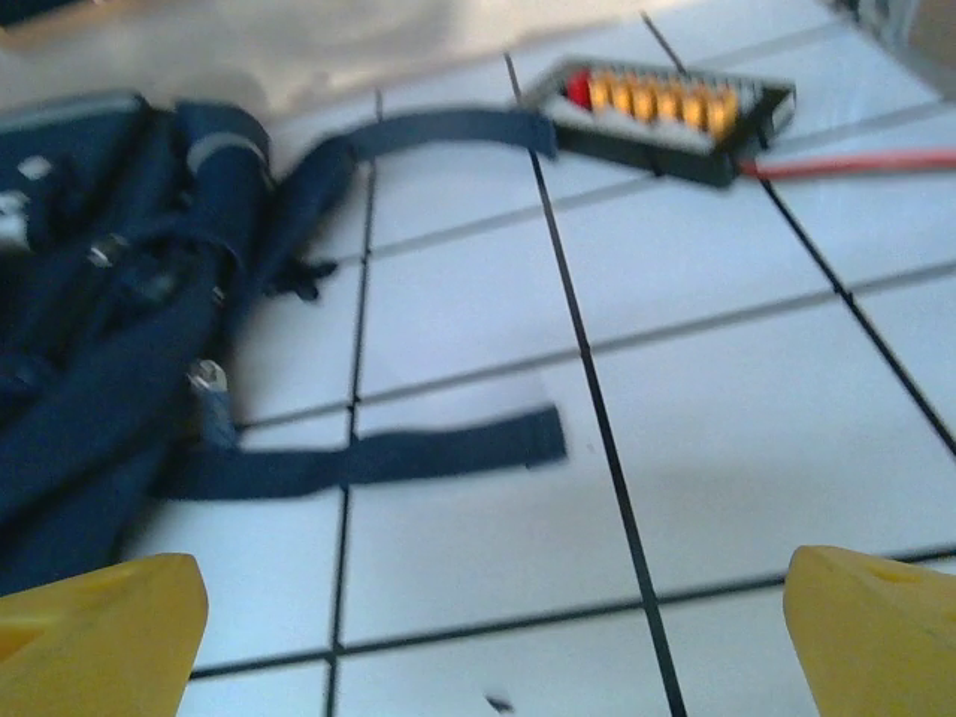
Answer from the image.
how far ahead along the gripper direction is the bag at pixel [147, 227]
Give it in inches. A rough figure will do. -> 8 inches.
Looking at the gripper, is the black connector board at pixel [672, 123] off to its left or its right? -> Right.
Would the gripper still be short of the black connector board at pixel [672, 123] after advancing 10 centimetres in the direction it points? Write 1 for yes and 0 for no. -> 1
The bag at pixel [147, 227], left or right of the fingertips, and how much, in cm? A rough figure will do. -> Left 16 centimetres.
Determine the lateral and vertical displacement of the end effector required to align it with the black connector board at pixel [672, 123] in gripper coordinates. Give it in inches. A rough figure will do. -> Right 4 inches, up 2 inches.
